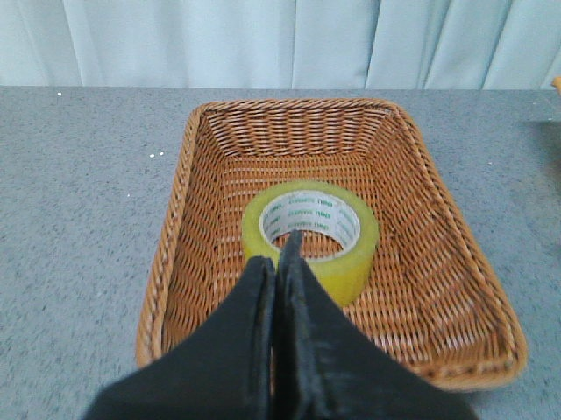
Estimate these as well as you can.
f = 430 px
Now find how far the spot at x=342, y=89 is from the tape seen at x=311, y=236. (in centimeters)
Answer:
About 34.0 cm apart.
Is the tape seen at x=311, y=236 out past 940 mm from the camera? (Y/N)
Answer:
N
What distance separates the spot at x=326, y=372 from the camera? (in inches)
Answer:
The camera is 2.5 in from the spot at x=326, y=372.
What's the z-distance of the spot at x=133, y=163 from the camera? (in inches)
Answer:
Approximately 19.9 in.
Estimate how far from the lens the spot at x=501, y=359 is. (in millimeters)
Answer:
It's about 260 mm away.
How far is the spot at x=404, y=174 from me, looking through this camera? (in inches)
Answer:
About 16.9 in from the camera.
